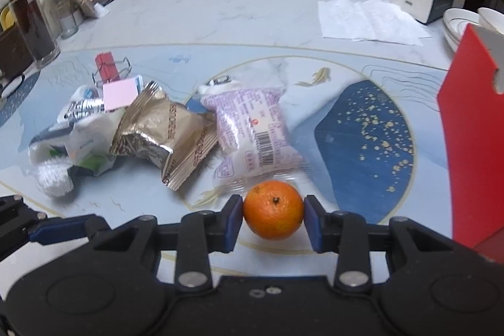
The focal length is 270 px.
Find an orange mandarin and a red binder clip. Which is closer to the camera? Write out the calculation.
Orange mandarin: at (273, 210), depth ≈ 13.4 cm
Red binder clip: at (106, 66), depth ≈ 29.2 cm
Comparison: 13.4 < 29.2
Closer to the camera: orange mandarin
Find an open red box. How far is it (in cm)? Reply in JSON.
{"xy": [490, 150], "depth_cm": 16.0}
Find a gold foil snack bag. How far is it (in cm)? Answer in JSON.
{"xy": [163, 130], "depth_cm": 22.1}
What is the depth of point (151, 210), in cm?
21.2
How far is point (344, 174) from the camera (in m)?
0.233
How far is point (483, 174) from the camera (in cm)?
16.3
